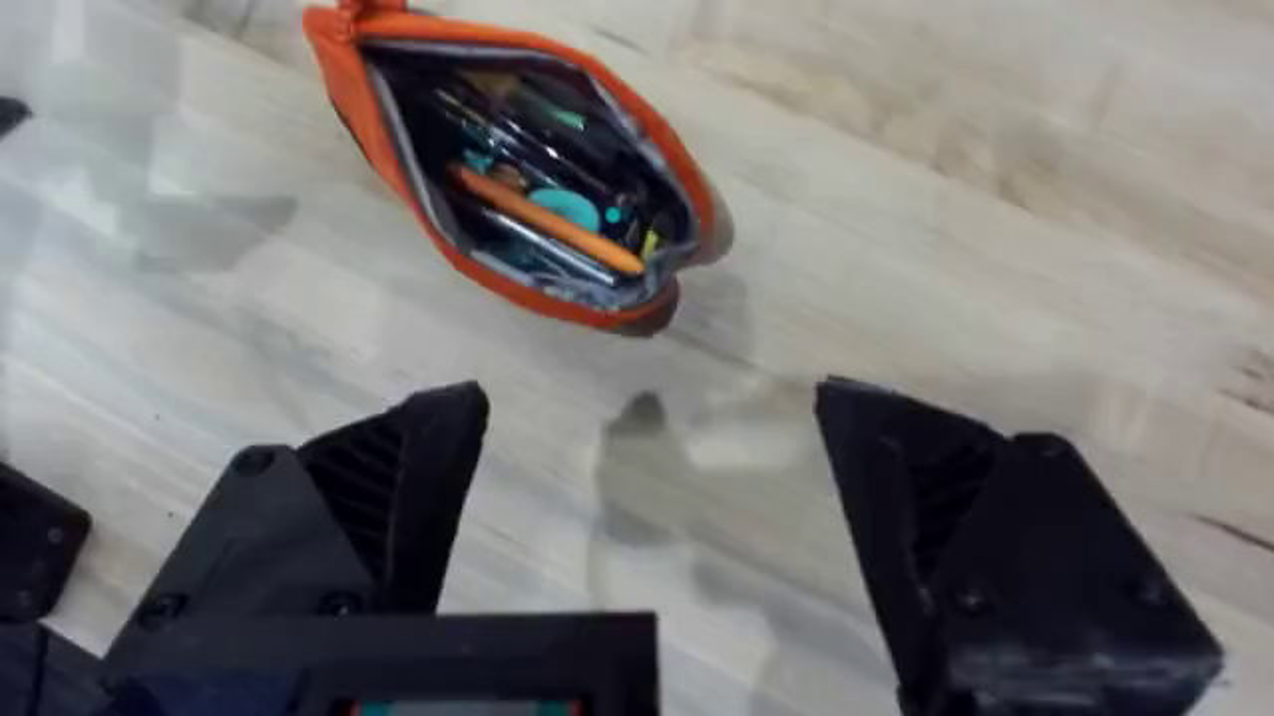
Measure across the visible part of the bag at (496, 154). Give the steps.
Real span ≈ 9.9 cm
Edges: (426, 234), (585, 54)
Apparent span = sqrt((585 - 426)^2 + (234 - 54)^2) = 240 px
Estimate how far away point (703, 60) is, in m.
0.39
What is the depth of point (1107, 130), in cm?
36.5
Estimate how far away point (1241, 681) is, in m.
0.35
